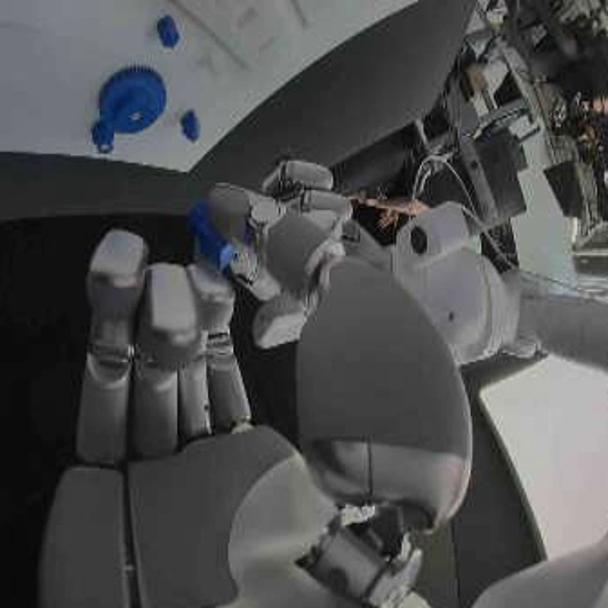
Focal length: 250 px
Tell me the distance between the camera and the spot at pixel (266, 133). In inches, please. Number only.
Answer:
13.4
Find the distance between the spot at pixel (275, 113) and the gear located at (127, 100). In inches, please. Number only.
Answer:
8.5
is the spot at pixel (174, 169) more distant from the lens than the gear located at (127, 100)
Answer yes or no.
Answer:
yes
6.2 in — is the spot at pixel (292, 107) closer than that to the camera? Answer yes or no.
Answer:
no
